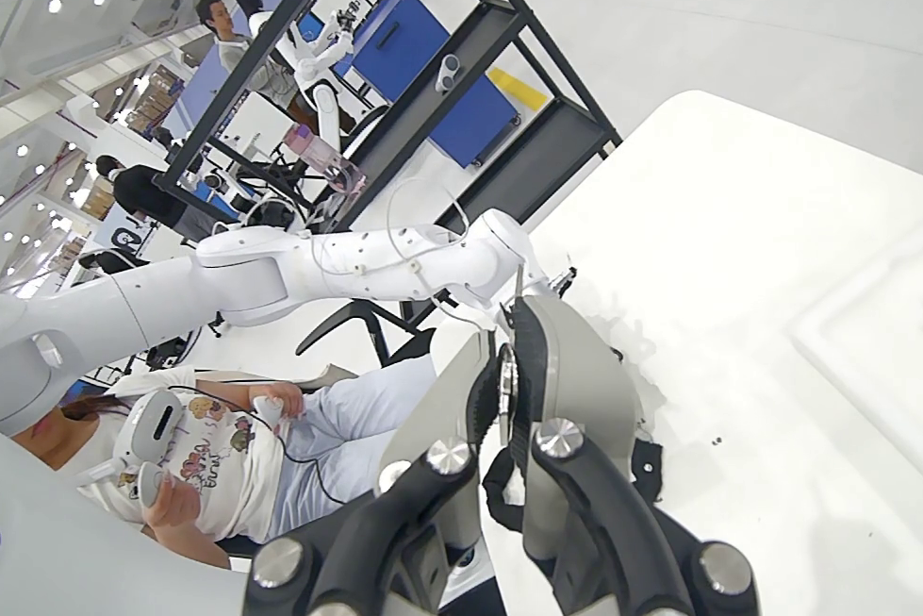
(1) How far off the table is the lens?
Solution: It's 17 in up.
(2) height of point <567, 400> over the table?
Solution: It's 14 in up.
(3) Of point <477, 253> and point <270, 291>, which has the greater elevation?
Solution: It's point <270, 291>.
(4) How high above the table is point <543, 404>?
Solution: It's 14 in up.
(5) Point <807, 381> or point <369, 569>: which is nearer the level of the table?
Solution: Point <807, 381> is lower.
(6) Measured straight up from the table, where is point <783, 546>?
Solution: It's 0 in up.
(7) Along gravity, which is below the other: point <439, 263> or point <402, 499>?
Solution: Point <439, 263> is lower.
